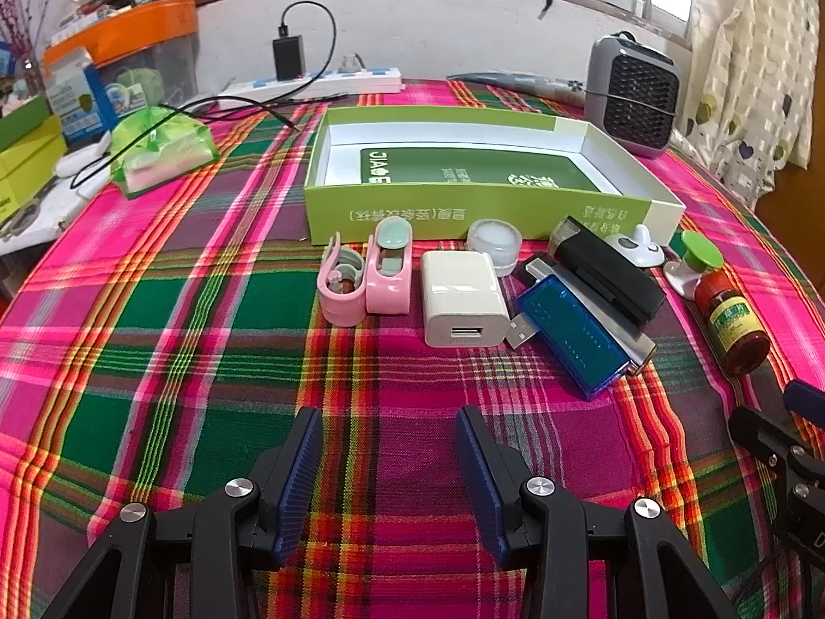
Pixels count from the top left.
Input: Does a band rising from the image's bottom edge touch the white charger near <462, 298> before it touches the green pouch near <161, 151>?
Output: Yes
Input: If the arm drove the camera straight at either of the green pouch near <161, 151> or the blue USB stick near <572, 335> at the same speed, which would leave more time to stop before impact?
Output: The green pouch
Input: In this frame rotated by 180 degrees, is the power strip near <322, 82> to the right or left of the blue USB stick near <572, 335>?
Output: Right
Input: An instruction says 'move ___ from the green pouch near <161, 151> to reach the white charger near <462, 298>' in the camera's view. Which word would make it wrong, left or right?
Output: Left
Input: Tap the green pouch near <161, 151> on its side nearest the power strip near <322, 82>. Does it scoot left or right as the camera sees it?
Output: Left
